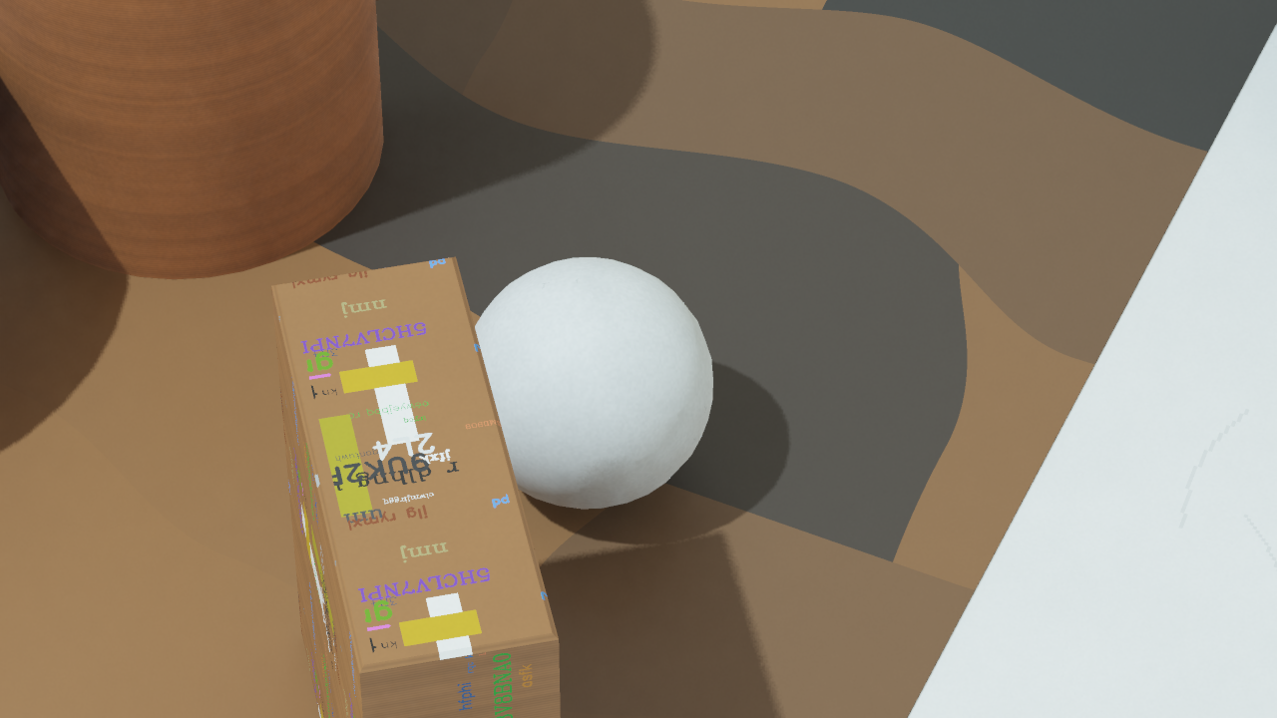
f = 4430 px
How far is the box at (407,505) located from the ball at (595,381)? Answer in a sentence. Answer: That's roughly 0.088 meters.
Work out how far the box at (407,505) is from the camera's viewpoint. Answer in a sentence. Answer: It's roughly 0.649 meters from the lens.
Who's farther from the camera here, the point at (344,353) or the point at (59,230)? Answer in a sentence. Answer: The point at (59,230) is further.
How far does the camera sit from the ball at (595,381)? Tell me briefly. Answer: Roughly 0.731 meters from the viewpoint.
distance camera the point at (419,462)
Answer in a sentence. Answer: It's about 0.655 meters away.
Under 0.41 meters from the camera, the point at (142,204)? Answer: No.
